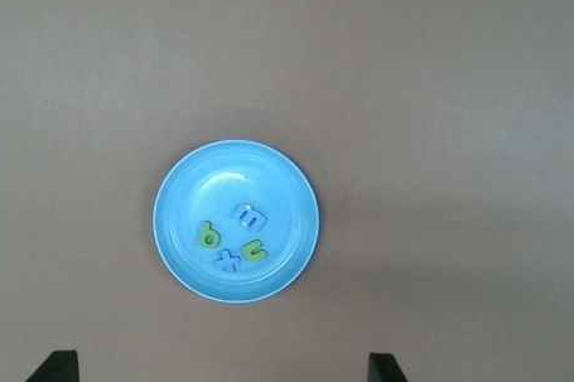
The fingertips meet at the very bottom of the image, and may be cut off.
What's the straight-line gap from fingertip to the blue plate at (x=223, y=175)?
Right now, the blue plate at (x=223, y=175) is 449mm from the gripper tips.
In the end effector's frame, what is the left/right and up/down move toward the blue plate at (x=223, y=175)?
In the gripper's own frame, pointing the fingers straight at the blue plate at (x=223, y=175) calls for a shift of 27mm to the left and 48mm up.
